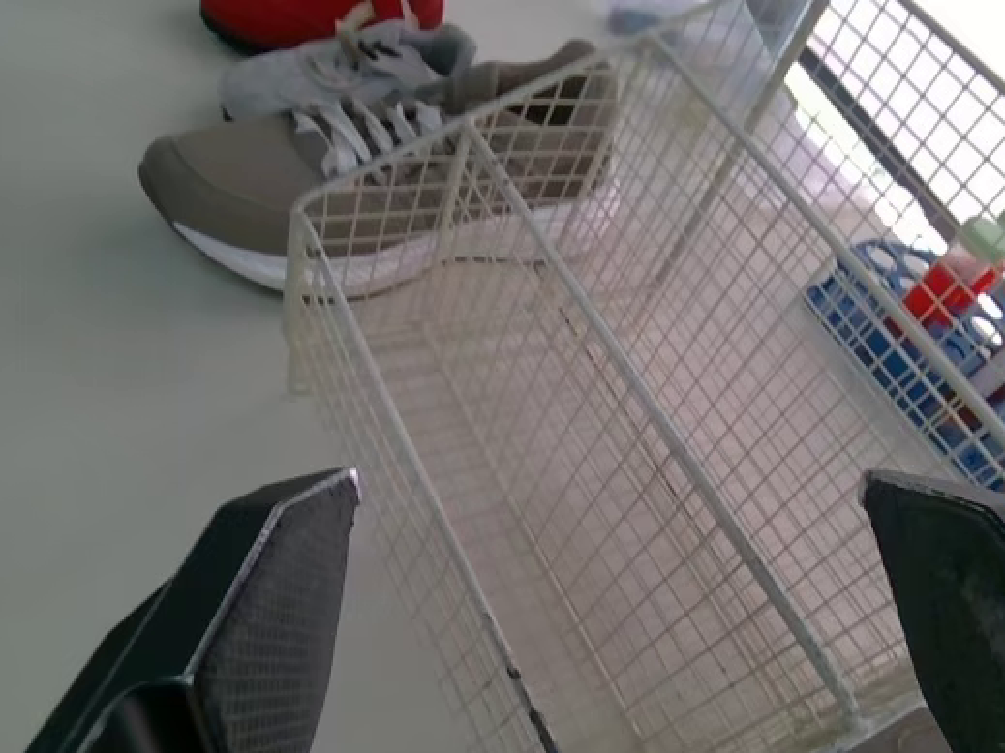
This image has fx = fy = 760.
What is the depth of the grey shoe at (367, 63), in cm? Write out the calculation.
Actual size ≈ 15.8 cm
Endpoints: (222, 84), (475, 49)
Size in pixels = √((475 - 222)² + (84 - 49)²) = 255 px
Distance from the camera = focal length × actual size / size in pixels = 760 × 15.8 / 255 = 47.1 cm
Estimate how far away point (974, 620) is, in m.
0.076
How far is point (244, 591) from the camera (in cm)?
6.7
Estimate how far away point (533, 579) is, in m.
0.359
